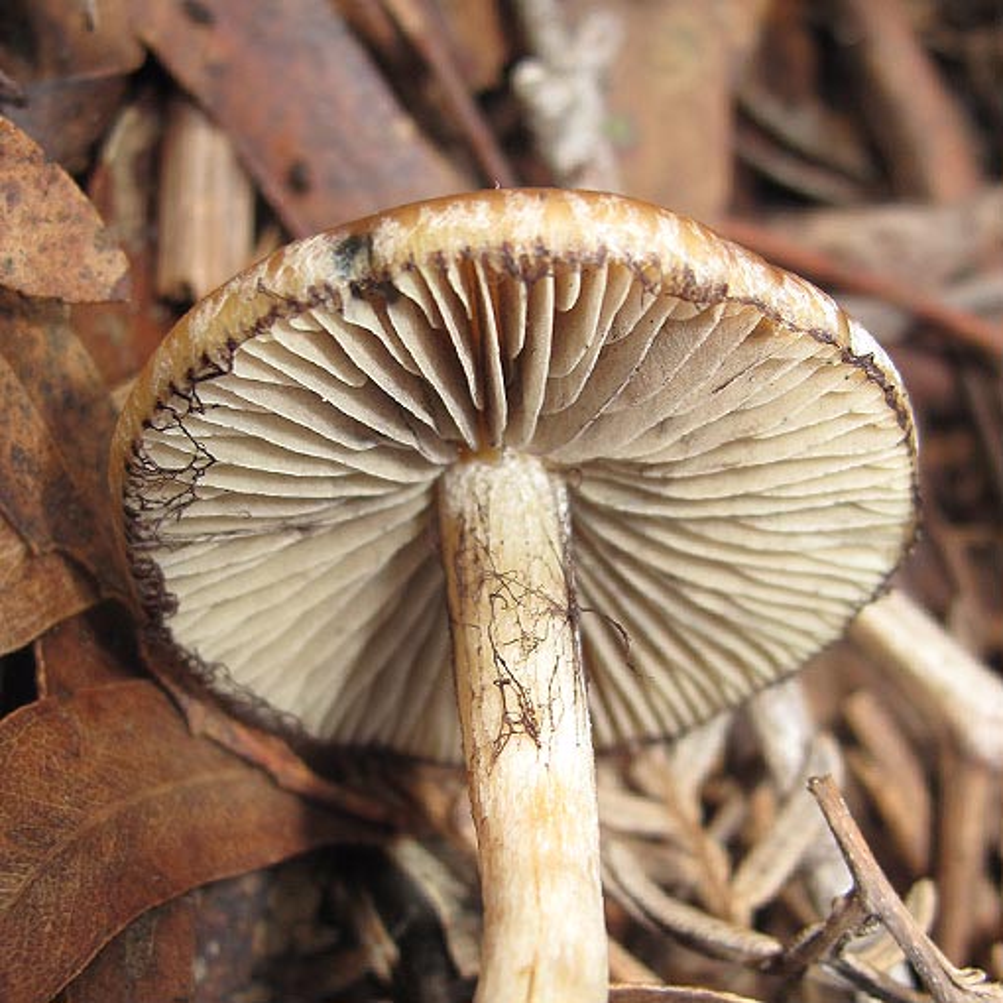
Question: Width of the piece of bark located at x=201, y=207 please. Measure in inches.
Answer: 0.2

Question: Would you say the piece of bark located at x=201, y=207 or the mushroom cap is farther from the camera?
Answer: piece of bark

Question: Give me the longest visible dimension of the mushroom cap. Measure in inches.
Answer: 1.6

